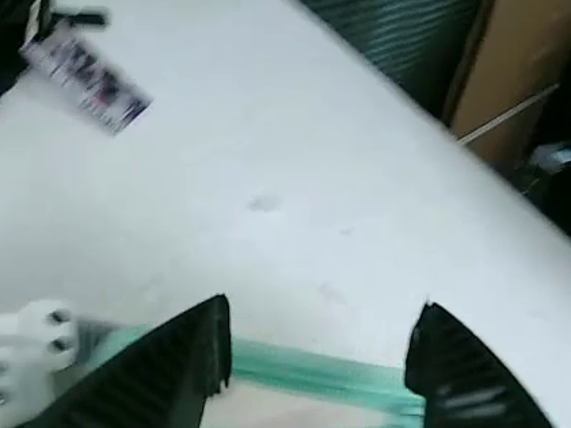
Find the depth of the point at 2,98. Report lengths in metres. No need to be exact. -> 0.48 m
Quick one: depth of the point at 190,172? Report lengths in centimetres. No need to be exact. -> 47 cm
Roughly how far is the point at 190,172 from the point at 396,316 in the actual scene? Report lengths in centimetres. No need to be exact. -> 19 cm
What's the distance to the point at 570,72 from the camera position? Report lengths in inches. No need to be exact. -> 52 in
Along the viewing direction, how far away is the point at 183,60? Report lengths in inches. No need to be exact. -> 22 in
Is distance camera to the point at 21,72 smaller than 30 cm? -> no
